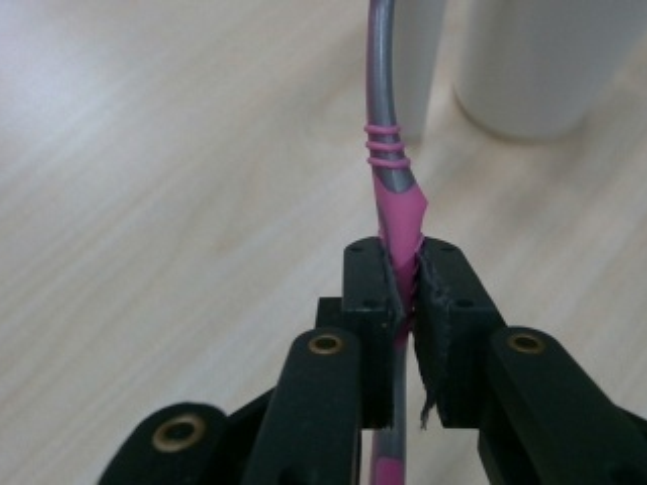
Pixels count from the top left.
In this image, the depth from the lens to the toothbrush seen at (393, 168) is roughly 3.4 in.
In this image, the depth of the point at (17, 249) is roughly 8.7 in.
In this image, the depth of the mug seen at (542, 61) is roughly 6.6 in.
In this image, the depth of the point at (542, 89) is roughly 7.1 in.
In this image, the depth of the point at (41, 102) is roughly 10.1 in.
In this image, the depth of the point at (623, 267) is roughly 7.3 in.
